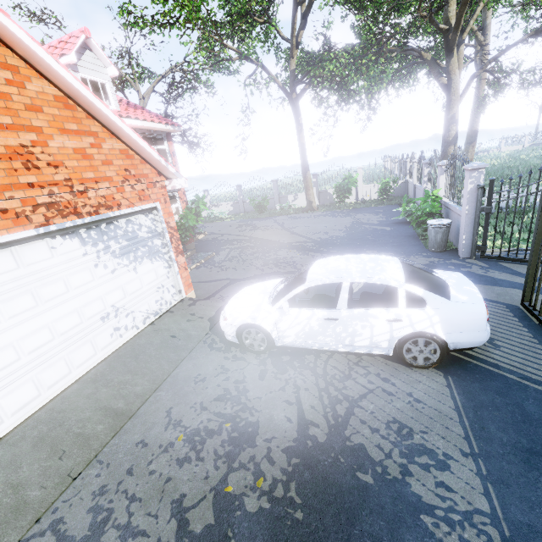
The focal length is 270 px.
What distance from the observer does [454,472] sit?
2.81m

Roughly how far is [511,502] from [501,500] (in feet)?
0.23

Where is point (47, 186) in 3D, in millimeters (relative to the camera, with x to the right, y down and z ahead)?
(-3545, -1338, 4305)

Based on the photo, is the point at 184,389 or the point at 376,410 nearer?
the point at 376,410

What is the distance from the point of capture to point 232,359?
5.11m

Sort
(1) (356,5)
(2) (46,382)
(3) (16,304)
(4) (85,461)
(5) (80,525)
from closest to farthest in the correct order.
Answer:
(5) (80,525) → (4) (85,461) → (3) (16,304) → (2) (46,382) → (1) (356,5)

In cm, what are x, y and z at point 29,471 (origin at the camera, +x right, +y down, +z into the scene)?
(-299, 248, 336)

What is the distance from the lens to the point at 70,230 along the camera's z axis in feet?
15.5

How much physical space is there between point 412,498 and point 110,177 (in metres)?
6.69

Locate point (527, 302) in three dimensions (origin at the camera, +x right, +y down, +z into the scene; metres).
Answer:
(4.84, 0.60, 5.12)

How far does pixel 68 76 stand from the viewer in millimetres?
4348

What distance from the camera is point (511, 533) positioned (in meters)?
2.32

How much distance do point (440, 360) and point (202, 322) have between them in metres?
4.80

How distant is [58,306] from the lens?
452 cm

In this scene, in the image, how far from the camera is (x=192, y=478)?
3156 mm

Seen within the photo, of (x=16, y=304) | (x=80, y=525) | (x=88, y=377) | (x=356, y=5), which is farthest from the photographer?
(x=356, y=5)

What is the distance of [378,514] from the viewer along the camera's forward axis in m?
2.58

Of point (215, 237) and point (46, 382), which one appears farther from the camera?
point (215, 237)

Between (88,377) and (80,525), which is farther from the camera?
(88,377)

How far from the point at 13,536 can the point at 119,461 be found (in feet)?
3.44

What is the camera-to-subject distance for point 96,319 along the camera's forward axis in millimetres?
5125

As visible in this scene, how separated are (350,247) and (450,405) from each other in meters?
7.45

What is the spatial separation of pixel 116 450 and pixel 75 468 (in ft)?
1.52
